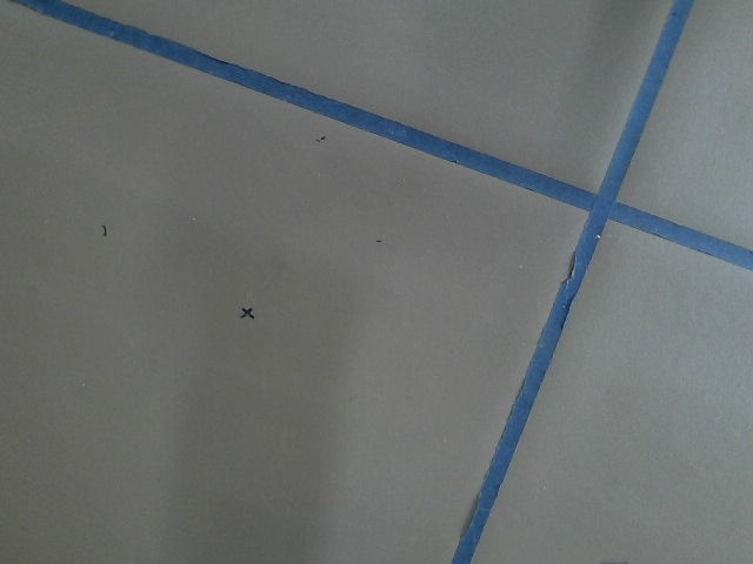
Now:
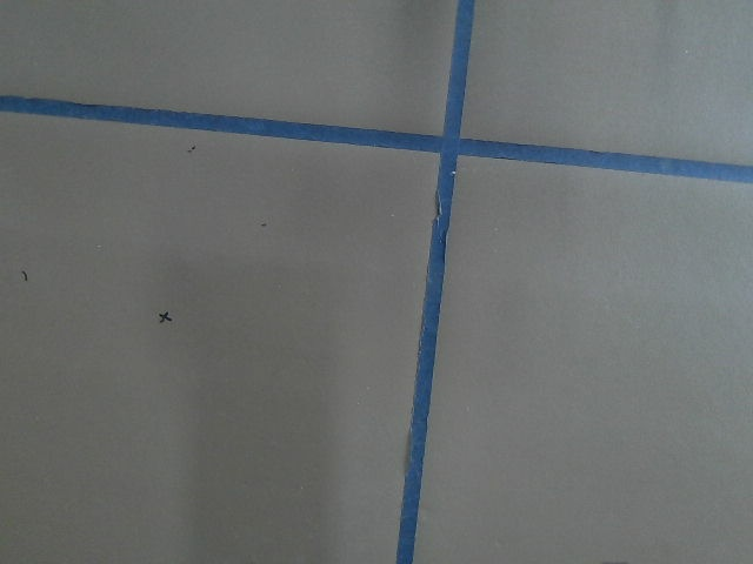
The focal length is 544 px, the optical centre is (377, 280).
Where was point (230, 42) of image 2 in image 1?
[392, 31]
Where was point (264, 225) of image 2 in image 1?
[379, 241]
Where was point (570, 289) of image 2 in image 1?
[685, 390]
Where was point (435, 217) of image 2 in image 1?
[566, 280]
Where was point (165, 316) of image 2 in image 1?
[248, 312]
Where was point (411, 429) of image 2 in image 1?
[479, 493]
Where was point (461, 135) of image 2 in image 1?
[618, 199]
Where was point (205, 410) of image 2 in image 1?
[267, 421]
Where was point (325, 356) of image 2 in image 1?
[409, 396]
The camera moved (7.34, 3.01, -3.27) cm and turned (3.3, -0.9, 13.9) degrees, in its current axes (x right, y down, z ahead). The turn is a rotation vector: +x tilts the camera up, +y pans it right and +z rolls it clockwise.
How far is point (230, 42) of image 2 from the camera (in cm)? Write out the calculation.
Match in image 1: (392, 31)
Lens distortion: small
With the camera's turn undone = (392, 31) rotated by (-3.3, 0.9, -13.9) degrees = (345, 70)
Parallax in x = 345 - 230 = 115 px
Pixels from centre = 345 - 377 = -32 px
Depth = (focal length × move right - pixels from centre × move ahead) / parallax = (544 × 7.34 - (-32) × (-3.27)) / 115 = (3992.96 - 104.64) / 115 = 3888.32 / 115 = 33.8 cm
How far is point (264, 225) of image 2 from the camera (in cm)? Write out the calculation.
Match in image 1: (379, 241)
Lens distortion: small
With the camera's turn undone = (379, 241) rotated by (-3.3, 0.9, -13.9) degrees = (382, 272)
Parallax in x = 382 - 264 = 118 px
Pixels from centre = 382 - 377 = 5 px
Depth = (focal length × move right - pixels from centre × move ahead) / parallax = (544 × 7.34 - 5 × (-3.27)) / 118 = (3992.96 - (-16.35)) / 118 = 4009.31 / 118 = 34.0 cm
